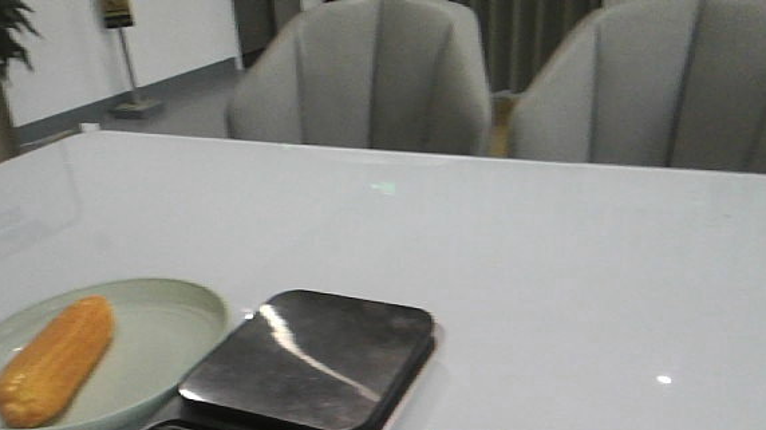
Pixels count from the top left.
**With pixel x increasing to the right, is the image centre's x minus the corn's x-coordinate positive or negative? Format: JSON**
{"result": "positive"}

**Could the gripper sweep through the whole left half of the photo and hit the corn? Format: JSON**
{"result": "yes"}

